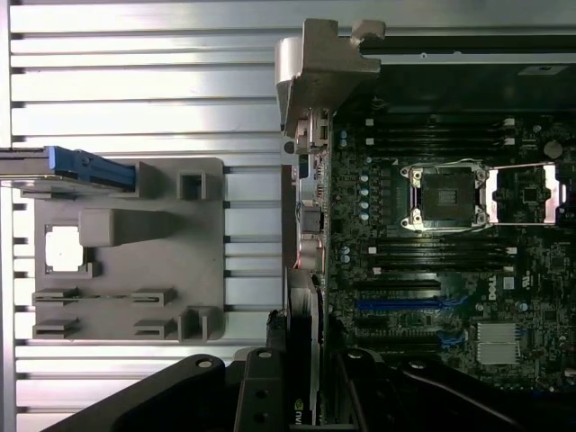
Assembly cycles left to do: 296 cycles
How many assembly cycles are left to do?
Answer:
296 cycles
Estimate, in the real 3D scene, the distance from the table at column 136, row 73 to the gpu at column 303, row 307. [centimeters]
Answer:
~38 cm
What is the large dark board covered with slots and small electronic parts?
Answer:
It is a computer motherboard.
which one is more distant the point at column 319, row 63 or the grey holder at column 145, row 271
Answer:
the grey holder
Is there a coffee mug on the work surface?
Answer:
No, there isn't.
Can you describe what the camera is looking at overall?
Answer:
The camera looks down on a ribbed metal work surface with a computer motherboard on the right and a grey fixture holding parts on the left. Black gripper parts reach in from the bottom, holding a dark, flat part upright.
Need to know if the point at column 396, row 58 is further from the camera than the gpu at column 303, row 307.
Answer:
yep
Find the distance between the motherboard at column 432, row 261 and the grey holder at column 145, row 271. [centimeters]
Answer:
~32 cm
